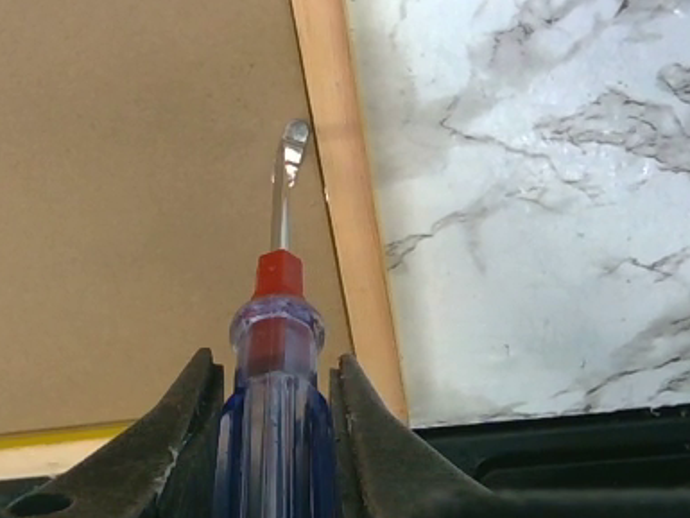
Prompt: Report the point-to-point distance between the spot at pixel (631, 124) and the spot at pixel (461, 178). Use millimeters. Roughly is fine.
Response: 58 millimeters

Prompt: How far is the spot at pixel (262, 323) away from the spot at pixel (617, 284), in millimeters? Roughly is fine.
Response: 163 millimeters

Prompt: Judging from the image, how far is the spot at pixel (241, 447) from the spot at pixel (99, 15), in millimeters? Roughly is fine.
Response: 162 millimeters

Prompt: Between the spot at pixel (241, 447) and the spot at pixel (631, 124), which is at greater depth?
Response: the spot at pixel (631, 124)

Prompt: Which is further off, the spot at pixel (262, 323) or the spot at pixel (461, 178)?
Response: the spot at pixel (461, 178)

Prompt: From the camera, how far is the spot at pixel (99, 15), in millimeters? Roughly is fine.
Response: 223 millimeters

